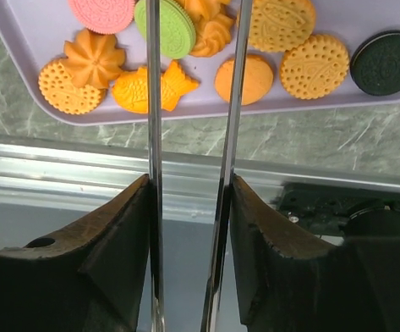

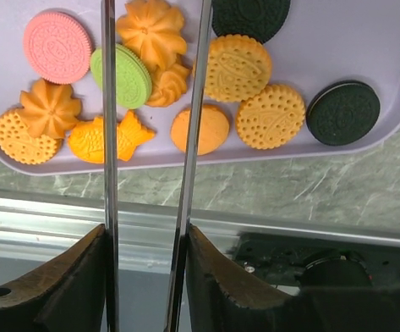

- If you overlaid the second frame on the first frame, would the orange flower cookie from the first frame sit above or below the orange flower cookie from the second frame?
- Above.
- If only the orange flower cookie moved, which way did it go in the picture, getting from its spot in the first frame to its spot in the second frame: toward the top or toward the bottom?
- Toward the bottom.
